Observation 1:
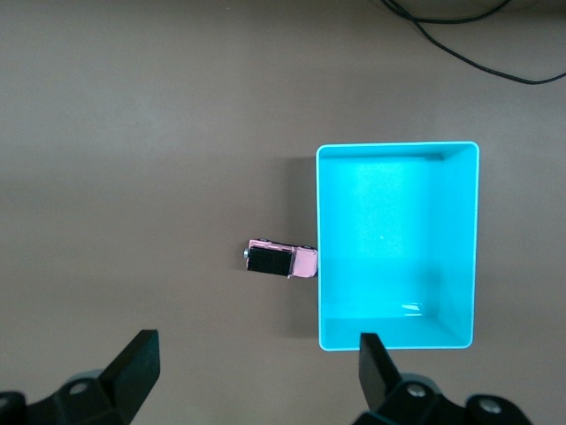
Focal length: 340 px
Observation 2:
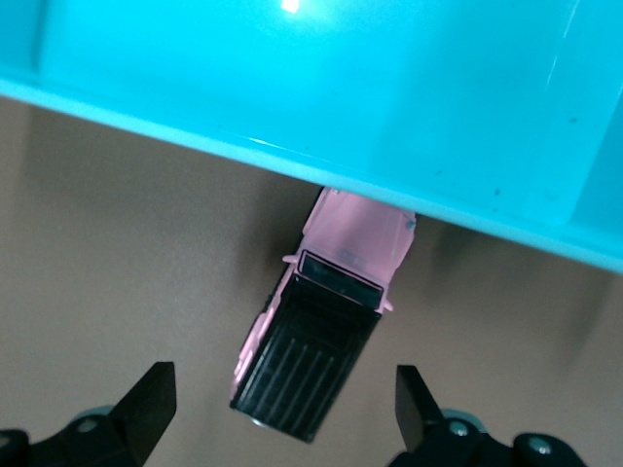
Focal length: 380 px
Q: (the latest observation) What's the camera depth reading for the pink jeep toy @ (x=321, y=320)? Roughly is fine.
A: 17 centimeters
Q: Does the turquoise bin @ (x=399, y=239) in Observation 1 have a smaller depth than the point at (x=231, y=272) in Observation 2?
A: no
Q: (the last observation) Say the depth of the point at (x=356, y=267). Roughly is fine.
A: 18 centimeters
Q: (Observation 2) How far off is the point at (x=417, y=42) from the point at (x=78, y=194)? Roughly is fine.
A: 20 centimeters
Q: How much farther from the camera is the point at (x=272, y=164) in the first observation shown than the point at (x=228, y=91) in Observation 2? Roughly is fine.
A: 41 centimeters
